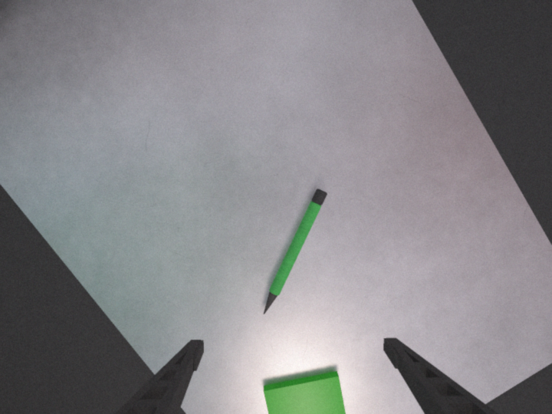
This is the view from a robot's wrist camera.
How would the gripper need to translate, in its own coordinates, for its tips to touch the pen?
It's 0.9 centimetres to the right, 2.0 centimetres up and 11.6 centimetres forward.
Should the end effector go left or right so it's aligned with point column 97, row 109?
Confirmed: left.
Tell me how far the end effector's fingertips are from point column 18, row 398.
29.5 centimetres, roughly.
